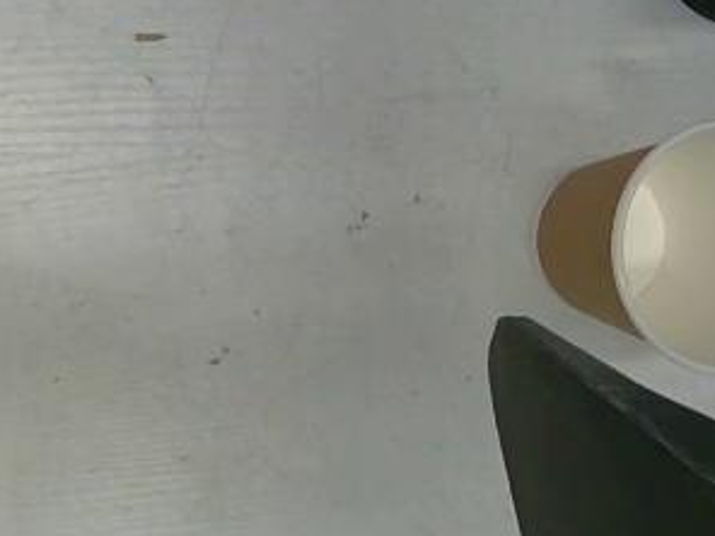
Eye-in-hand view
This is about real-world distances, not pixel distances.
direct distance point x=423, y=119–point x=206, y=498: 18cm
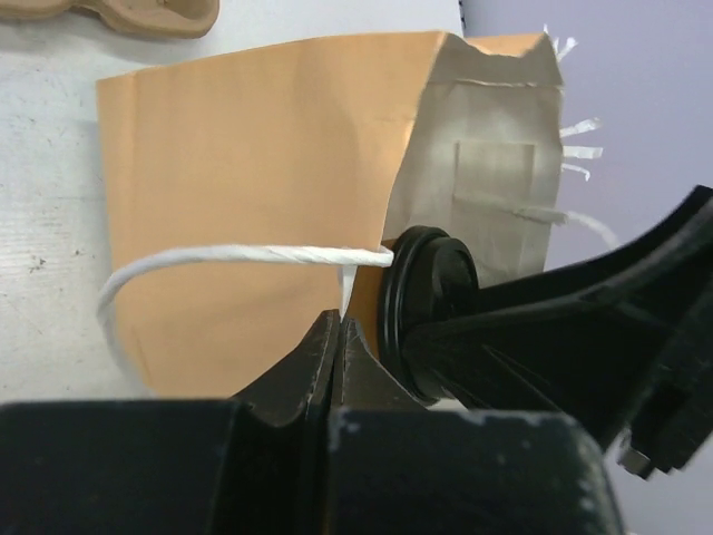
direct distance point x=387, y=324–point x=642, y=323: 9cm
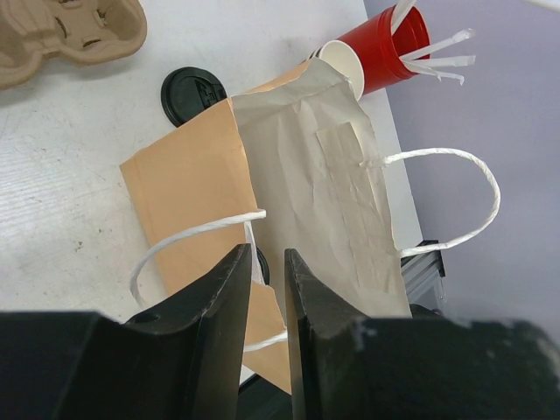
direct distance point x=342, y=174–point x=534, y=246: 57cm
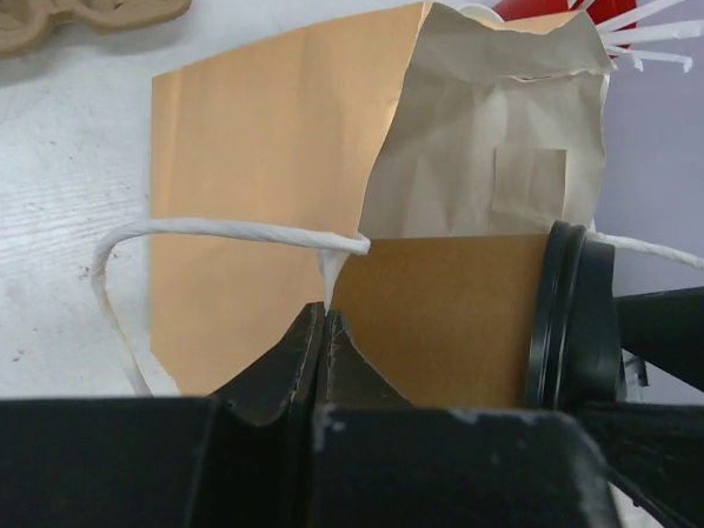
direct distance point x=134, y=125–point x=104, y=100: 3cm
